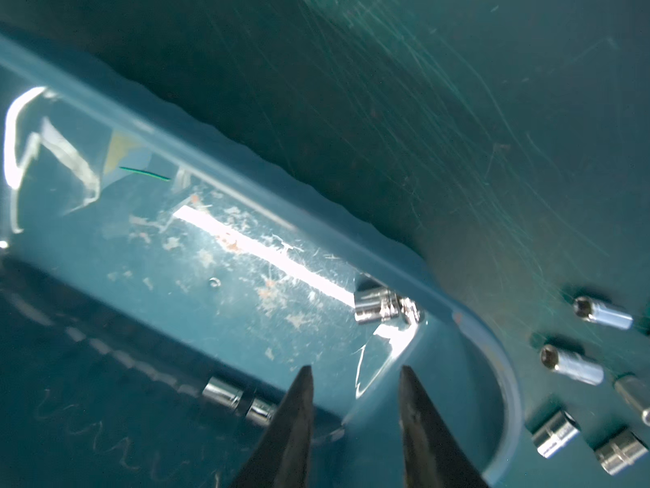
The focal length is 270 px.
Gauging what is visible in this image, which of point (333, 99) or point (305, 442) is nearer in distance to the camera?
point (305, 442)

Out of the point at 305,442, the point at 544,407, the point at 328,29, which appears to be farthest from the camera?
the point at 544,407

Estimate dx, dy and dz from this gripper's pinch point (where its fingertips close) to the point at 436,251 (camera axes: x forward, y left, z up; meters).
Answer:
(0.038, -0.043, 0.045)

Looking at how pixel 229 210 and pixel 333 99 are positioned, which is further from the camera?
pixel 229 210

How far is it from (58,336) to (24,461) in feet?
0.178

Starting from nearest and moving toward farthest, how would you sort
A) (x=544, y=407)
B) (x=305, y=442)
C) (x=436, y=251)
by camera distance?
(x=305, y=442)
(x=436, y=251)
(x=544, y=407)

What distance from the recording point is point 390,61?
0.108 meters

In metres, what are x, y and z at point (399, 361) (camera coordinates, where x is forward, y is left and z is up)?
(0.152, -0.042, -0.061)

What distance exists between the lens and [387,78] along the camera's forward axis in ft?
0.362

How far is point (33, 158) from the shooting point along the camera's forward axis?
0.139 meters

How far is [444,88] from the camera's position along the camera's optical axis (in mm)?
109

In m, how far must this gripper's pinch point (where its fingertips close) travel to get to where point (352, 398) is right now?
0.081

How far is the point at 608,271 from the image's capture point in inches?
4.93

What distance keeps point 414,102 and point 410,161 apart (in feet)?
0.074

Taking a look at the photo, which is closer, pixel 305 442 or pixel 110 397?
pixel 305 442

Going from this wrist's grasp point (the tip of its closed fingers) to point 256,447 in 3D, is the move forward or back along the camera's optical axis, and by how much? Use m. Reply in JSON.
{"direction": "back", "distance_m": 0.025}

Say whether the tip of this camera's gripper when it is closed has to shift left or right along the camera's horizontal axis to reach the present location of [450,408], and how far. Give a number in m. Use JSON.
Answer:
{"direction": "right", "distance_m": 0.037}

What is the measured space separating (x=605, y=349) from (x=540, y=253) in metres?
0.071

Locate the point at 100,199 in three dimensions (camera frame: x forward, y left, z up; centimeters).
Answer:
(14.3, 10.9, 2.1)

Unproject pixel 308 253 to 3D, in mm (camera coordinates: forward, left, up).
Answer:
(139, 8, -4)

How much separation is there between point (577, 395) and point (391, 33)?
0.210 meters

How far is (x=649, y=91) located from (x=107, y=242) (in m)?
0.256

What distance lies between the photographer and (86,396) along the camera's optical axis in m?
0.149

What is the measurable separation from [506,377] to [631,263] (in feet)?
0.365

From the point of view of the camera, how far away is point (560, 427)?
15.2cm

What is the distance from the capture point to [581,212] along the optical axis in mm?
118

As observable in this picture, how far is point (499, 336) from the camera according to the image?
14.5cm
